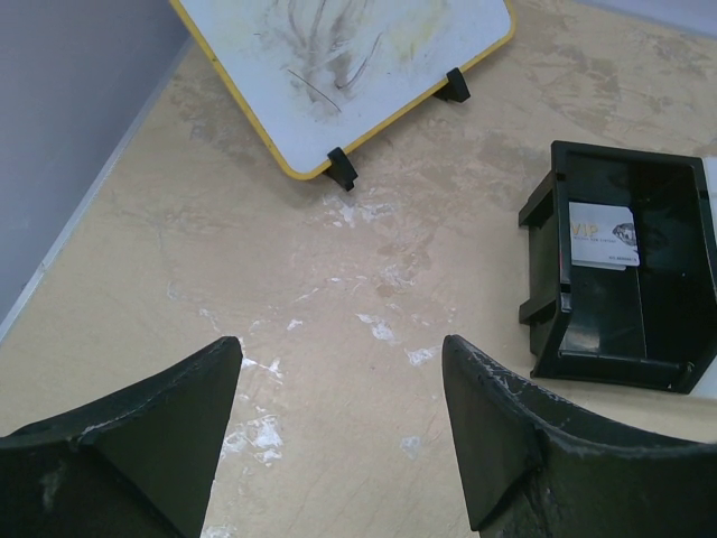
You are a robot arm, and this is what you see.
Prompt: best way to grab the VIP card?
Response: pinch it gently by its edges

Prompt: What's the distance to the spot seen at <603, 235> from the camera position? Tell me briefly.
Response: Looks like 39.0 centimetres.

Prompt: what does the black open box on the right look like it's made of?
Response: glossy black plastic

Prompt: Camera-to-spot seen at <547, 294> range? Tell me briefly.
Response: 32.5 centimetres, roughly.

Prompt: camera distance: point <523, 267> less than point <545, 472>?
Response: No

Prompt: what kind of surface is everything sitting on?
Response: It's a flat beige surface with worn, whitish patches.

